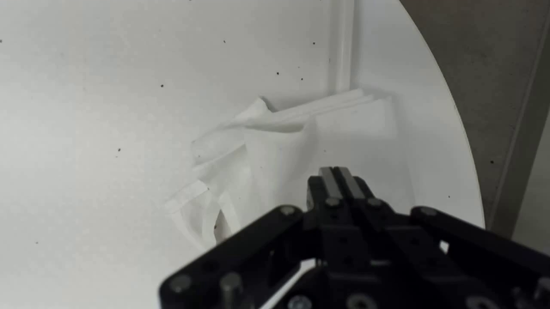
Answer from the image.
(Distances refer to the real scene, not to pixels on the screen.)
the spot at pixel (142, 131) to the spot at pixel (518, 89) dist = 121.9 cm
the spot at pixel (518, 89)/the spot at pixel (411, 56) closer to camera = the spot at pixel (411, 56)
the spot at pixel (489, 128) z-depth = 105.5 cm
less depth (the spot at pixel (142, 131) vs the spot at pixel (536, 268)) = the spot at pixel (536, 268)
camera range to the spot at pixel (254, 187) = 28.2 cm
